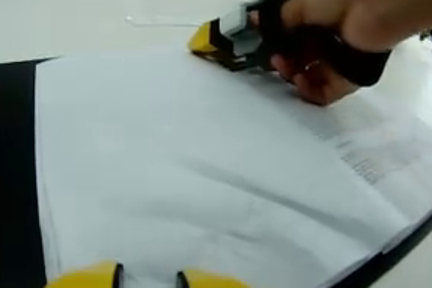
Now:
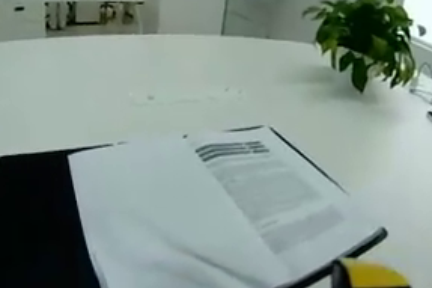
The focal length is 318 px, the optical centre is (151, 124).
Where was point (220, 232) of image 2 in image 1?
[274, 153]
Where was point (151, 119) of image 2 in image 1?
[154, 36]
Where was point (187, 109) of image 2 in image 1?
hidden
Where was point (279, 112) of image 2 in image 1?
hidden
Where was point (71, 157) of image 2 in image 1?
[40, 66]
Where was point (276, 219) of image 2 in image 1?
[351, 139]
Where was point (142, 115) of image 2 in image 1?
[142, 32]
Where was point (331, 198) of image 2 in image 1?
[407, 123]
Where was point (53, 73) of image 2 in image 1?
[38, 6]
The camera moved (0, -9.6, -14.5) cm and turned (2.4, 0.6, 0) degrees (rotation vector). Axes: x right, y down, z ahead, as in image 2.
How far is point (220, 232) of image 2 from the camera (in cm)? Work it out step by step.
Same point in image 1: (274, 153)
Lens distortion: too large to triangulate
Depth by eye ≈ 33.9 cm
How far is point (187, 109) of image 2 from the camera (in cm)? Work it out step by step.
Same point in image 1: hidden, so can't triangulate
Depth by eye ≈ 63.5 cm
